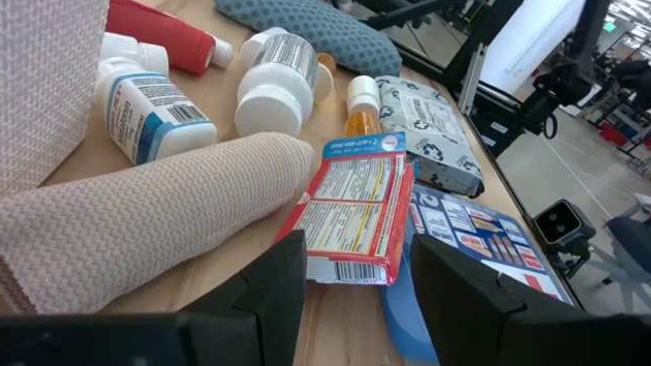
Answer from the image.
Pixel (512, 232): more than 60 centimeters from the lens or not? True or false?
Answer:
False
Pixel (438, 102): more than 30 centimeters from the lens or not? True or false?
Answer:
True
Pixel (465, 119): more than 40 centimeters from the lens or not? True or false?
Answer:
True
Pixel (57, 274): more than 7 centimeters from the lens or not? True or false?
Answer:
True
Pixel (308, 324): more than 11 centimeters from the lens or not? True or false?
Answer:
True
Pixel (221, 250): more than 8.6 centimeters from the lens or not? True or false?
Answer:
True
